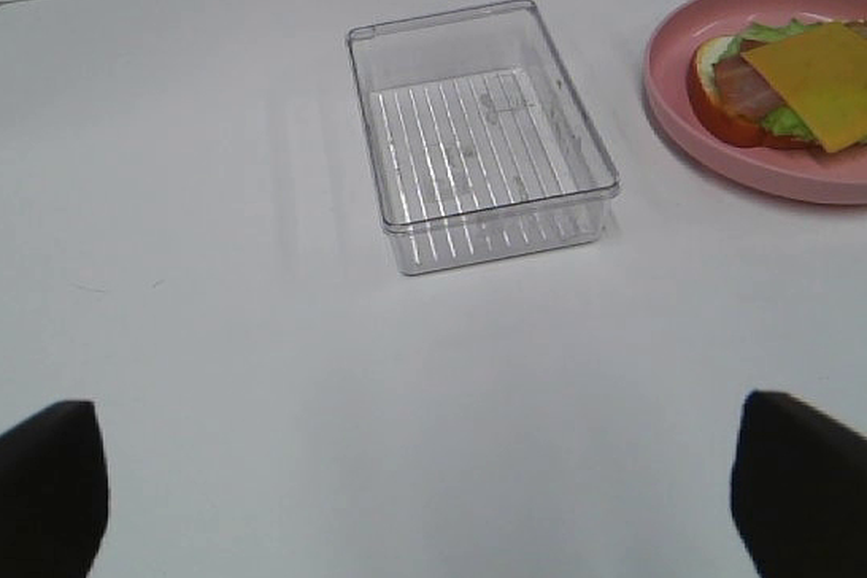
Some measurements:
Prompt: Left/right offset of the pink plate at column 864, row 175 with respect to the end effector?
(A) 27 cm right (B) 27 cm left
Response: A

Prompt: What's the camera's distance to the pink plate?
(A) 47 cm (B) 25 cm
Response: A

